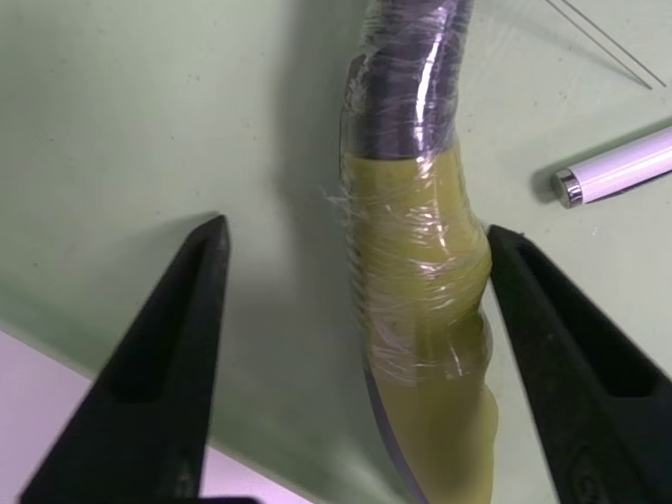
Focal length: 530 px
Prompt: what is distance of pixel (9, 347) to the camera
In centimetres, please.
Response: 13.5

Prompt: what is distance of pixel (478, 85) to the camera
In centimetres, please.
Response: 11.5

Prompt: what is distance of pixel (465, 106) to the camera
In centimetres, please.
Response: 11.7

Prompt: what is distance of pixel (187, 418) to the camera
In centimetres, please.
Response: 8.5

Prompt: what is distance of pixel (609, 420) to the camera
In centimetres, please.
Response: 7.9

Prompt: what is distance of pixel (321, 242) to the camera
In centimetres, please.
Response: 12.7

